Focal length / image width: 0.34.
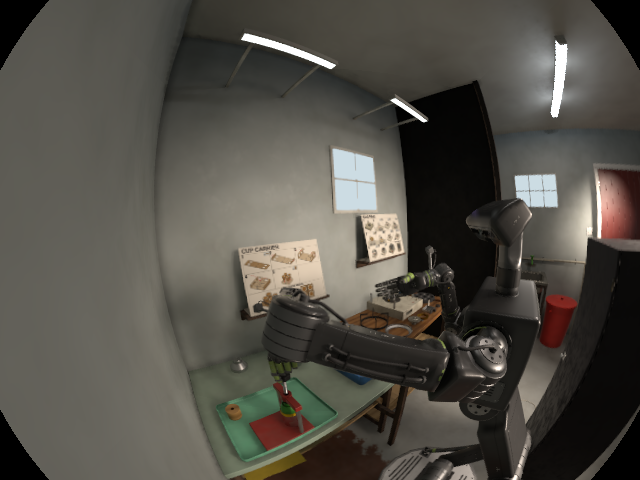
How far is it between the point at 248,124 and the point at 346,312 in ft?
4.12

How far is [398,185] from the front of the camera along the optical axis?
1.71m

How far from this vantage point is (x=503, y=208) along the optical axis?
303mm

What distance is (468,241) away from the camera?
4.494 ft

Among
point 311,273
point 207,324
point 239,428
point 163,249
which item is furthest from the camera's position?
point 311,273

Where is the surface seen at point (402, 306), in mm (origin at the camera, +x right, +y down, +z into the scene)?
(544, 439, 1325)

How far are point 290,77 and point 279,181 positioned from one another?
675 mm

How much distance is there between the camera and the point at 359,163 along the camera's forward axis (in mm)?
1373

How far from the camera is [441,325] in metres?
1.57

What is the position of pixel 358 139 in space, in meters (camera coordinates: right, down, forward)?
(0.268, -0.700, 1.395)

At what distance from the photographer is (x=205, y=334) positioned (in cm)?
84.4

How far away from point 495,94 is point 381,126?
3.688 feet

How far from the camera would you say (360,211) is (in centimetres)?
140.4

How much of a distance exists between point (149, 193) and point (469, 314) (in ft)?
3.09

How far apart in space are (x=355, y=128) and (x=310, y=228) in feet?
2.63

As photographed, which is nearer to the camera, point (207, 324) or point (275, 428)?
point (275, 428)

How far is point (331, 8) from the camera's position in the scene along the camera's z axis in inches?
24.36

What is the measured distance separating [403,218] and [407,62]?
48.92 inches

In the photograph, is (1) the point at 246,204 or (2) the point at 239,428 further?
(1) the point at 246,204

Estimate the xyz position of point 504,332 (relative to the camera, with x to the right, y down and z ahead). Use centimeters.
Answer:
(34.3, 17.2, 27.7)

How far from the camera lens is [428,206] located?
1617 millimetres

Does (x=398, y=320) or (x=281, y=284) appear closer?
(x=281, y=284)

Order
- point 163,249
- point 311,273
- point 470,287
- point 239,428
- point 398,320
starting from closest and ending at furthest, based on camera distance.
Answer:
point 239,428, point 163,249, point 311,273, point 398,320, point 470,287
